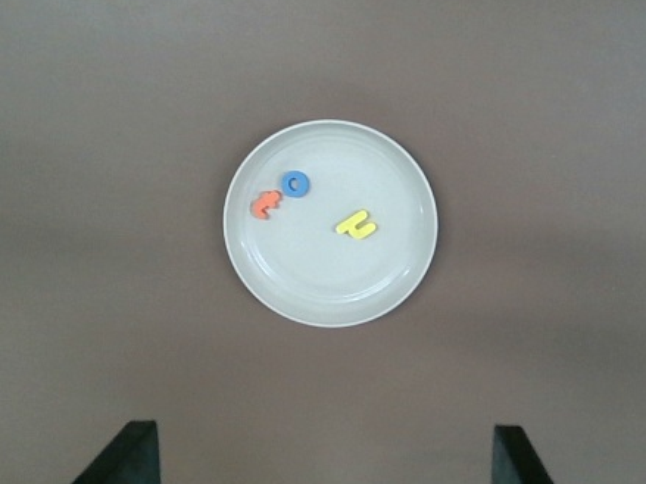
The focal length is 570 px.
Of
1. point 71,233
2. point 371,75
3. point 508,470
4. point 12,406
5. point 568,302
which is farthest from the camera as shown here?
point 12,406

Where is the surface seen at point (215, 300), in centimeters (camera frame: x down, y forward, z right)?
(5.9, 58.8, -10.7)

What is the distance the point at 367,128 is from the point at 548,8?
0.191 m

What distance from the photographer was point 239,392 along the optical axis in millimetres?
613

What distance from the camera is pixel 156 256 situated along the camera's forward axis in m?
0.581

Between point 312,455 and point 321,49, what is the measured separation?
0.421 metres

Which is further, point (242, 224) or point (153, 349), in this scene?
point (153, 349)

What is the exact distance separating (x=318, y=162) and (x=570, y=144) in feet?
0.767

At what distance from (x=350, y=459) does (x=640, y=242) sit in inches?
14.76

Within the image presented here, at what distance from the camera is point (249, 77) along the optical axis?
52.3 cm

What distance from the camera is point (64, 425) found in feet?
2.122

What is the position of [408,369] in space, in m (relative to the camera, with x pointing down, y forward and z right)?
(0.132, 0.585, 0.089)

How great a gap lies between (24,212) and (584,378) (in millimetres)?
588

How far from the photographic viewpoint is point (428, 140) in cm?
52.1

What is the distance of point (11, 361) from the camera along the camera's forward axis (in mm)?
631

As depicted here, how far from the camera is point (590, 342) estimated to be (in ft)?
1.822

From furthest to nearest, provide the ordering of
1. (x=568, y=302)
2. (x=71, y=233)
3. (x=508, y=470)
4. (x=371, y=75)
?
(x=71, y=233), (x=568, y=302), (x=371, y=75), (x=508, y=470)

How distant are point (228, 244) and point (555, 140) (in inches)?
12.56

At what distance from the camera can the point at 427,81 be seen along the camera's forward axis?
0.507 metres

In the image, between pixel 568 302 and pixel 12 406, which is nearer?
pixel 568 302

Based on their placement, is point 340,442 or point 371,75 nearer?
point 371,75

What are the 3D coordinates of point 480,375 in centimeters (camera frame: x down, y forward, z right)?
(13.8, 57.8, 16.3)

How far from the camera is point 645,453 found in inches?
22.91
